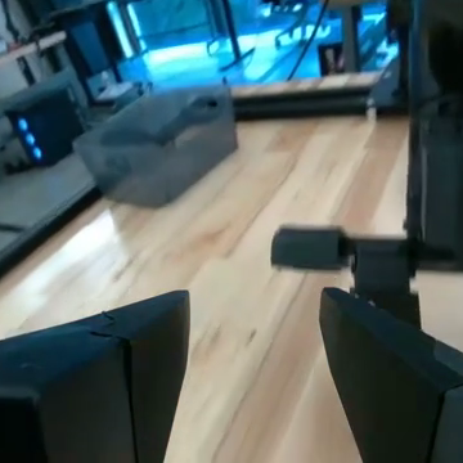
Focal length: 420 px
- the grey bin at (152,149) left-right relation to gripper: left
